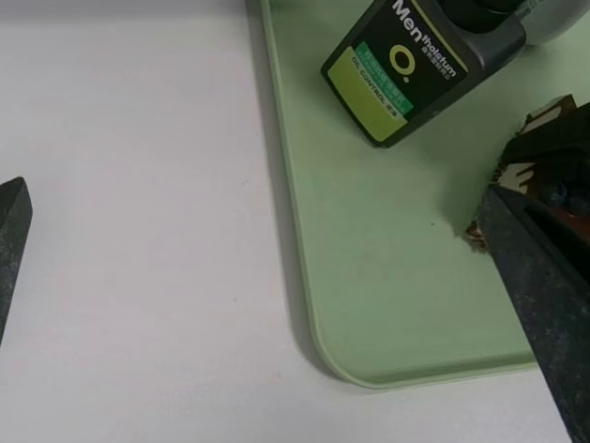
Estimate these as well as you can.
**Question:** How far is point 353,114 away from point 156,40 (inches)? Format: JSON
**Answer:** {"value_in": 4.8}

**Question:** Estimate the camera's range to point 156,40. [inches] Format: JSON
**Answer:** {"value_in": 13.3}

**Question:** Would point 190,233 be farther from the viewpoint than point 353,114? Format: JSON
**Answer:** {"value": false}

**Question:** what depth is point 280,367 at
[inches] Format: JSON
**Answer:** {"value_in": 12.4}

